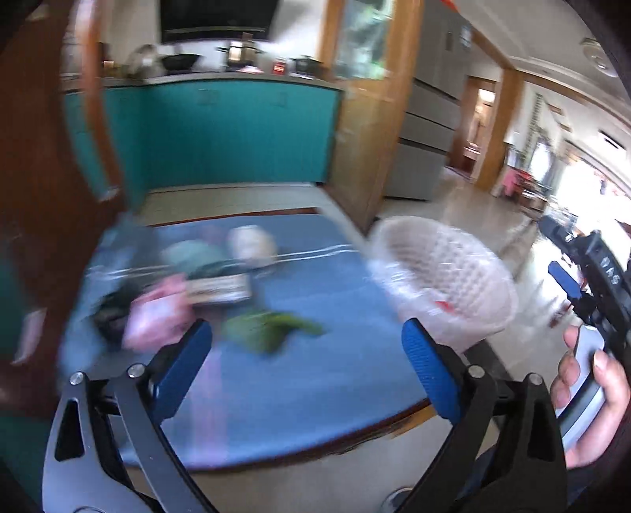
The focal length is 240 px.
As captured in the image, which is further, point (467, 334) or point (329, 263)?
point (329, 263)

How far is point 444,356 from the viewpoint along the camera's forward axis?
0.249 ft

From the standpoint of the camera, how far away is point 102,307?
19.6 centimetres

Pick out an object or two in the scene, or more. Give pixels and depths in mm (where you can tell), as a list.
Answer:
- white mesh basket (454, 272)
- white tissue ball (252, 243): 322 mm
- red snack wrapper (444, 304)
- pink wrapper (158, 316): 190 mm
- printed pack (219, 288): 276 mm
- green wrapper (268, 330): 231 mm

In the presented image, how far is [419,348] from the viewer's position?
0.092 metres

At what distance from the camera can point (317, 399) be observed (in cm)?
20.2

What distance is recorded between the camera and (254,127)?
1.358m

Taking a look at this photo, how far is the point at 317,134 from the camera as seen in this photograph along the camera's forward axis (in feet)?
4.960

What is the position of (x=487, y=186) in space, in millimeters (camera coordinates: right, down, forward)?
(3062, -1155, 3133)

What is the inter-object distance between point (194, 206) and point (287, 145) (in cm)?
72.2

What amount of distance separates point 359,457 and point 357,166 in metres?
1.367

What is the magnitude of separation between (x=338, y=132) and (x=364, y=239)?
775 millimetres

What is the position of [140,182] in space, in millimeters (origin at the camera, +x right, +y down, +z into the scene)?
(-1000, -436, 1177)

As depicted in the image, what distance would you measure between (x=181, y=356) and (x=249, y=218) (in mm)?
377

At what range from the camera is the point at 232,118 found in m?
1.275

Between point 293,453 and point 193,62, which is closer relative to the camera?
point 293,453

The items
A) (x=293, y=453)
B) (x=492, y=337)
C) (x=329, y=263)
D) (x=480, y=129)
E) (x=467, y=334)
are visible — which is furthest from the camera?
(x=480, y=129)

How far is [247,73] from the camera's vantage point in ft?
3.651
